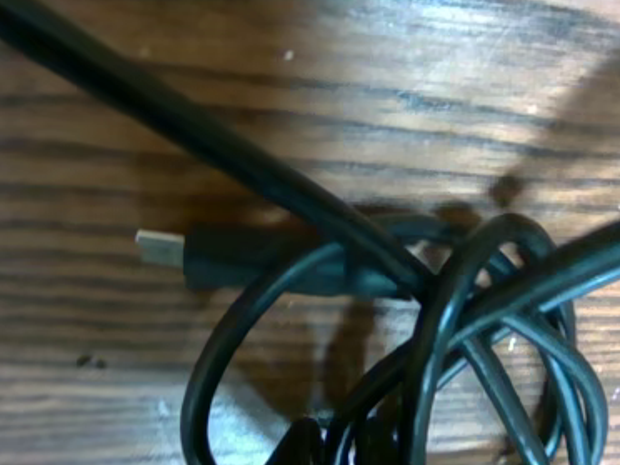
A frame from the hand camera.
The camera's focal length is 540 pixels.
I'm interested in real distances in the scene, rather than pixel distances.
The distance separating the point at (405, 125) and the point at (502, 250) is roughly 0.029 meters.
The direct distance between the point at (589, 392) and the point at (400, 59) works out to 0.068 meters.
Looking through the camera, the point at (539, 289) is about 0.084 meters away.
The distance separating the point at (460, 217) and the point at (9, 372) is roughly 0.078 meters.
